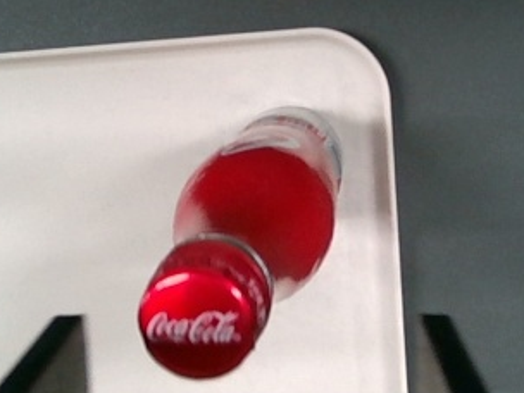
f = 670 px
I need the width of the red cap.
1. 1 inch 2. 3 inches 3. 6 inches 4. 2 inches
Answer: 1
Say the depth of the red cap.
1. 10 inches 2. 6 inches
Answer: 2
